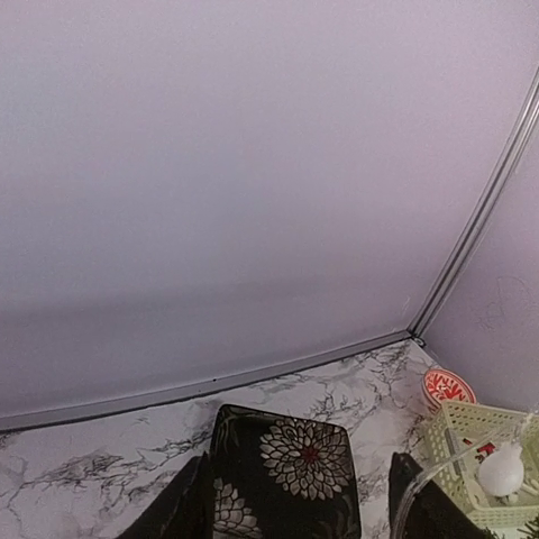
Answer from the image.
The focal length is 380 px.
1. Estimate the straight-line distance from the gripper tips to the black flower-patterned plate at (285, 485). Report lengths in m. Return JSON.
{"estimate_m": 0.402}
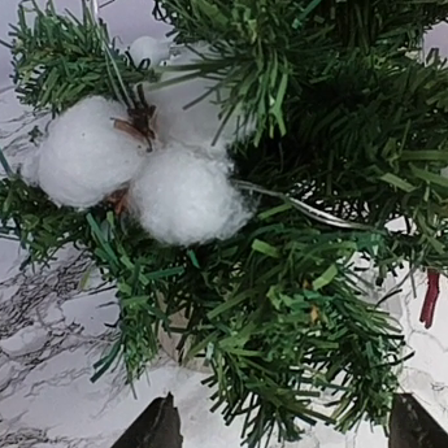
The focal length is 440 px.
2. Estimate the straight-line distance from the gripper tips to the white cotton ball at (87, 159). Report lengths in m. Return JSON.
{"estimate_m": 0.079}
